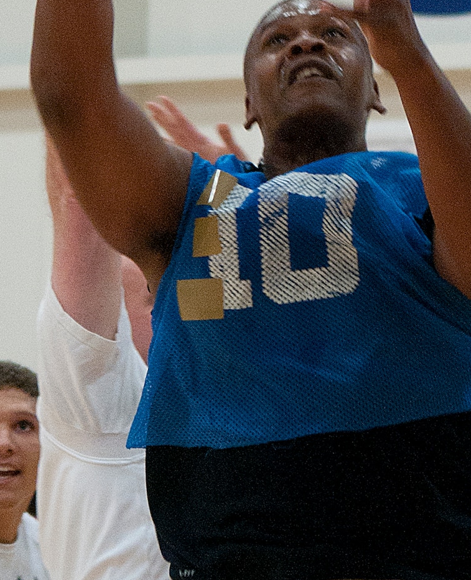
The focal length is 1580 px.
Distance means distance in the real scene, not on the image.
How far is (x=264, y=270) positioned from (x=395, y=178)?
0.24 metres

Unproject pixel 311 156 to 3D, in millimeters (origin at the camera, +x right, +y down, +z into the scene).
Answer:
(110, -192, 2277)

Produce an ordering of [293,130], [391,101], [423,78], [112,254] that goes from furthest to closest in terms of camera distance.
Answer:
[391,101] > [112,254] > [293,130] > [423,78]

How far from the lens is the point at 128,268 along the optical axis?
3368 millimetres

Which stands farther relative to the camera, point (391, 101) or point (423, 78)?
point (391, 101)

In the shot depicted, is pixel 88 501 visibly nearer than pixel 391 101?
Yes

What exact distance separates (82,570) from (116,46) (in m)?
8.23

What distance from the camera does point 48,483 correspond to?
3070mm

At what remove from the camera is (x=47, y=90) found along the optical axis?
1.93 metres

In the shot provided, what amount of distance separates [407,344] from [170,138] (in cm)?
158

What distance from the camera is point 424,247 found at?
2.05 metres

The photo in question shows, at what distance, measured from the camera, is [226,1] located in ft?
36.1

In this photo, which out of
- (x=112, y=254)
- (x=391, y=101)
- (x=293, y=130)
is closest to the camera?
(x=293, y=130)

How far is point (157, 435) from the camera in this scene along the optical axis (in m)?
2.07

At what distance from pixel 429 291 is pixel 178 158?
387 millimetres

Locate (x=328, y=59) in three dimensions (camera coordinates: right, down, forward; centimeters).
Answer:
(14, -33, 229)

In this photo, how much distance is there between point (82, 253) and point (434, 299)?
1.03 meters

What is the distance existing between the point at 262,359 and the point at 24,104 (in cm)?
965

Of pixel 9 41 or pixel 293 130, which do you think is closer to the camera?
pixel 293 130

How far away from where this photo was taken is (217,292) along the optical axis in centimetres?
207

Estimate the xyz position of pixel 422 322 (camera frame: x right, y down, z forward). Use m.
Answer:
(0.24, 0.04, 2.01)

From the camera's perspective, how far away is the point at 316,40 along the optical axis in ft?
7.53

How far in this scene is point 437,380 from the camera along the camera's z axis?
2.00 metres
